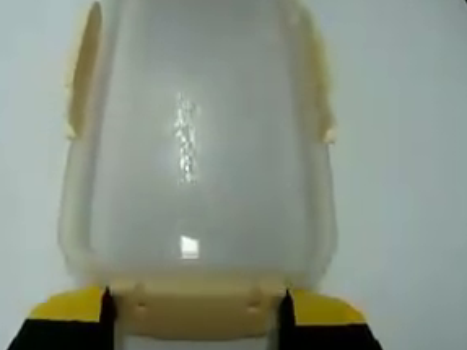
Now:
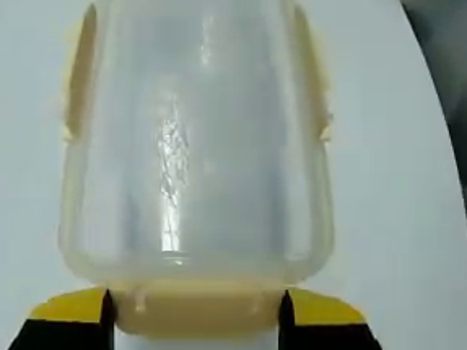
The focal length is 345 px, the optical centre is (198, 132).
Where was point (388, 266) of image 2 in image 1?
out of view
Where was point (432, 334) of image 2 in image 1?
[464, 67]
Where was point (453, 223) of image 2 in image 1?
out of view
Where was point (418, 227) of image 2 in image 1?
out of view
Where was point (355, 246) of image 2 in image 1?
out of view
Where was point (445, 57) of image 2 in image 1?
out of view
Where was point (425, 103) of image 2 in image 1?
out of view
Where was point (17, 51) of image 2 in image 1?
out of view
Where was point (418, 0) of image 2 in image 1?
out of view
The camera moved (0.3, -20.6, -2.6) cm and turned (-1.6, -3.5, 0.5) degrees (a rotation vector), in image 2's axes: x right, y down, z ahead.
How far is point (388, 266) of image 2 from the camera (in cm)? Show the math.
In image 1: out of view, so can't triangulate
Depth: about 21.4 cm
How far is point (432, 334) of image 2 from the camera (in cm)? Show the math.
In image 1: (464, 67)
Lens distortion: too large to triangulate
Depth: about 18.7 cm
